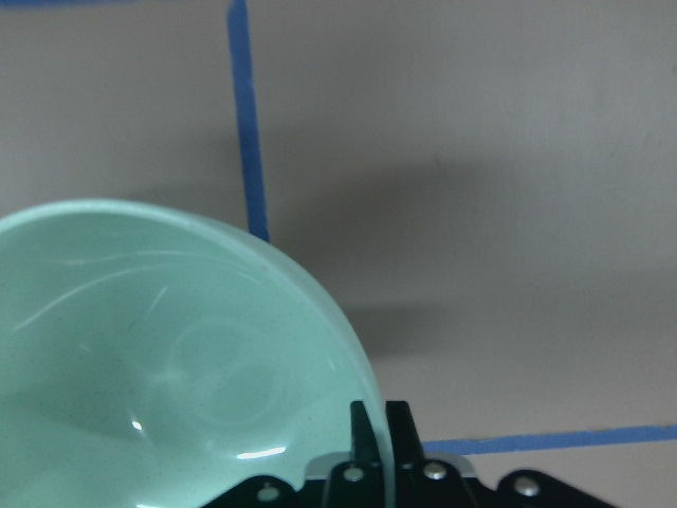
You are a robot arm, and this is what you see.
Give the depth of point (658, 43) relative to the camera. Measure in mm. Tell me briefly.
Roughly 242 mm from the viewpoint.

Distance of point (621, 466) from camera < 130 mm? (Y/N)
N.

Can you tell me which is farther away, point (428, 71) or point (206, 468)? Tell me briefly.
Point (428, 71), it's more distant.

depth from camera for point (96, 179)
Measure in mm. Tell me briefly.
Around 254 mm.

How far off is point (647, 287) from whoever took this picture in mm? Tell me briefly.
Roughly 266 mm.

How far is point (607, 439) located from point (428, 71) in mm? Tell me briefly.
Approximately 230 mm.

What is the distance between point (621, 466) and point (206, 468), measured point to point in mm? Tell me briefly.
That's roughly 237 mm.

